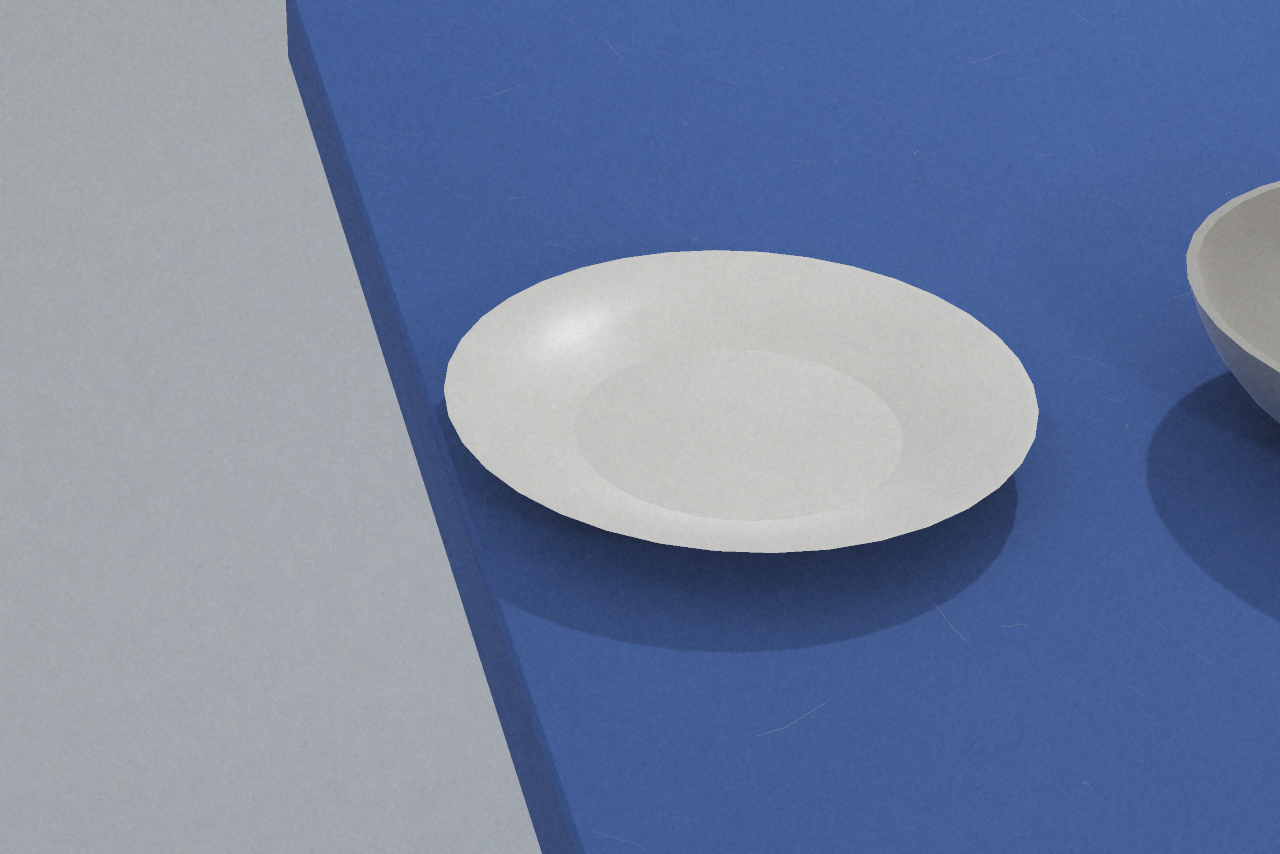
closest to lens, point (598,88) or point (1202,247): point (1202,247)
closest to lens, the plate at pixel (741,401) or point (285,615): plate at pixel (741,401)
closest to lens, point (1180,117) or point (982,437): point (982,437)
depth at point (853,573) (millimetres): 638
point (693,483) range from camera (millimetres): 663
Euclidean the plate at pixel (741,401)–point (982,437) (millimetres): 68
